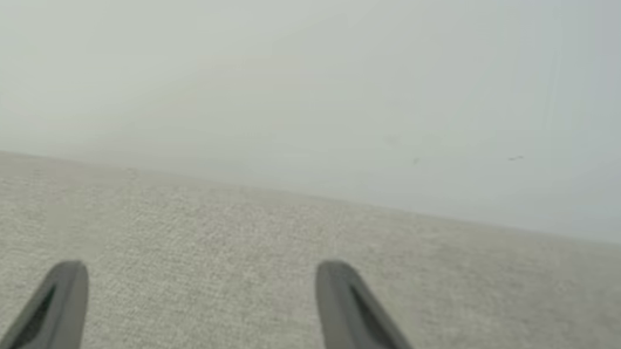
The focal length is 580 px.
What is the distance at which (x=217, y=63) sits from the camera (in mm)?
490

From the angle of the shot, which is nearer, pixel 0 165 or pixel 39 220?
pixel 39 220

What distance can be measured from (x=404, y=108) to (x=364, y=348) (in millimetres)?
405

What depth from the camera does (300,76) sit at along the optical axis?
48.1 cm

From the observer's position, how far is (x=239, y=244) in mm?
251

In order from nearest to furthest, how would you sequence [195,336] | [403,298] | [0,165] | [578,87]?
[195,336]
[403,298]
[0,165]
[578,87]

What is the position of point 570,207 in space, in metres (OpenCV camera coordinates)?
(0.194, 0.027, 0.479)

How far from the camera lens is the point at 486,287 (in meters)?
0.238

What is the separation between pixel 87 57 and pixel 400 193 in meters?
0.303

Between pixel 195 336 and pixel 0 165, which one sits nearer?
pixel 195 336

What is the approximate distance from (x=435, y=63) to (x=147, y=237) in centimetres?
29.0

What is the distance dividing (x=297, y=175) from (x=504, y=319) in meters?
0.310

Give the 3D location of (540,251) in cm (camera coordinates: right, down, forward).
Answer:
(10.2, 3.6, 27.9)

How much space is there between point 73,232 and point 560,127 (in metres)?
0.363

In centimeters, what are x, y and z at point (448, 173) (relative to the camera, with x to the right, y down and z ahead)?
(10.7, 0.1, 48.7)

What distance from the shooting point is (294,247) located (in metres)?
0.252

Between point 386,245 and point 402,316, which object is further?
point 386,245

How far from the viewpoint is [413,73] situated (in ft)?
1.529

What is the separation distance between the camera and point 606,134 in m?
0.457

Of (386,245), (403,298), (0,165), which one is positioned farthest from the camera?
(0,165)

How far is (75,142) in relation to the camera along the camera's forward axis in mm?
541

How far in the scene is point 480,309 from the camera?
22.0cm

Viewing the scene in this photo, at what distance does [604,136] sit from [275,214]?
283 millimetres
